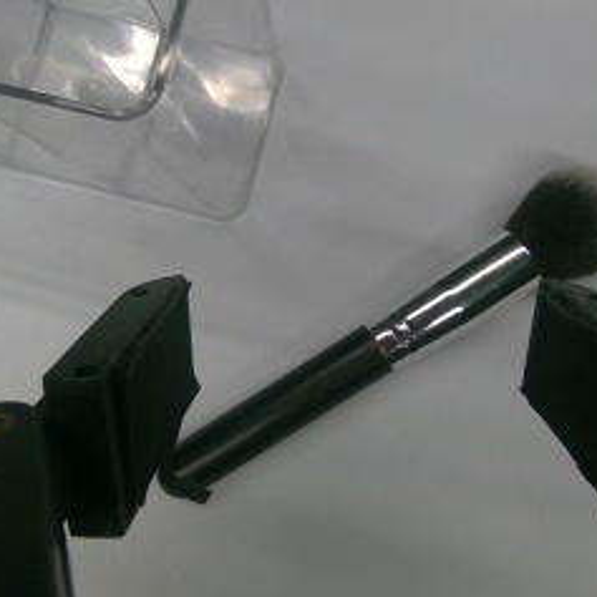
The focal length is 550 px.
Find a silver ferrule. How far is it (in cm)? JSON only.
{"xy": [497, 275], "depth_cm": 16.0}
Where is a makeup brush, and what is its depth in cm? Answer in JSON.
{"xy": [568, 233], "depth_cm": 15.4}
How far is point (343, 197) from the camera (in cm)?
18.2
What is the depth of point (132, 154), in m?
0.12
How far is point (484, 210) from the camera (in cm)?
18.0
